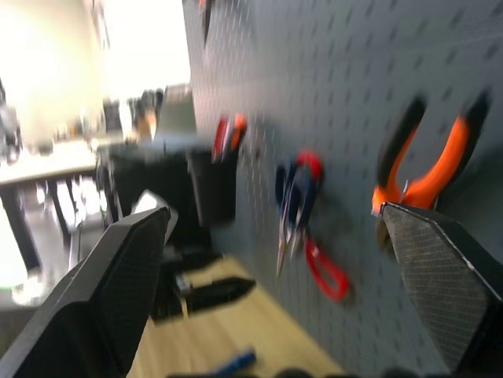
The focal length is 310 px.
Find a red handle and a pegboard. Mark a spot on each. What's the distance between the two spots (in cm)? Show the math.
Red handle: pixel (335, 289), depth ≈ 36.1 cm
Pegboard: pixel (322, 74), depth ≈ 31.8 cm
Offset across the image ≈ 23.7 cm
Depth offset = 36.1 − 31.8 = 4.3 cm
Total distance = √(offset across the image² + depth offset²) = √(23.7² + 4.3²) = 24.1 cm
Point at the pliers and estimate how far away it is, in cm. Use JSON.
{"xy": [421, 192], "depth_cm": 22.3}
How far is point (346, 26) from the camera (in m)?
0.278
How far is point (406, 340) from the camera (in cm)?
28.9
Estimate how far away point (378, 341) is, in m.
0.323
